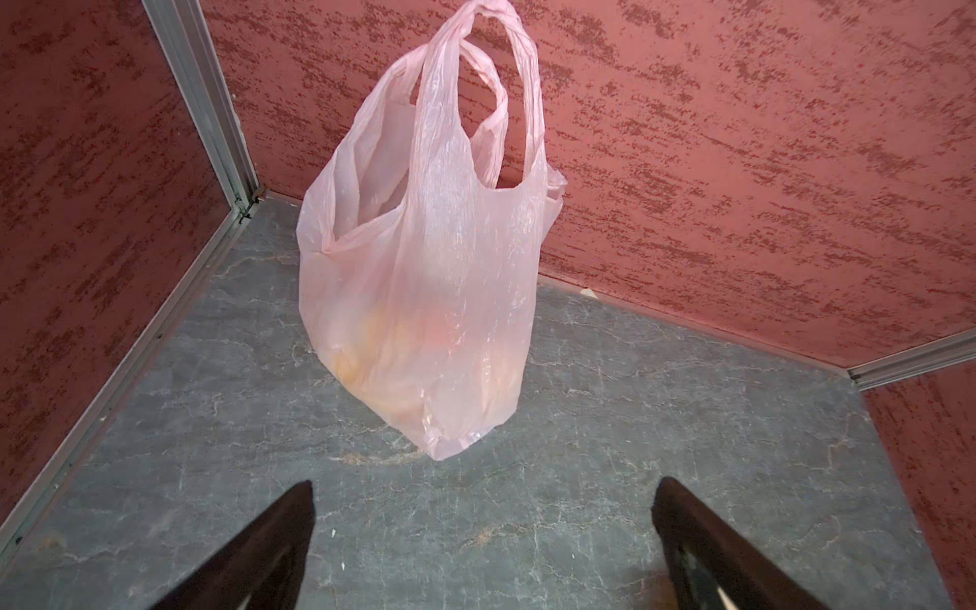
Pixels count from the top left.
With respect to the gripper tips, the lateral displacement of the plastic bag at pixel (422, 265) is 4.3 centimetres left.
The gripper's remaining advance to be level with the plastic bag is 18.2 centimetres.
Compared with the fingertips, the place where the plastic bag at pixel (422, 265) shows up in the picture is higher.
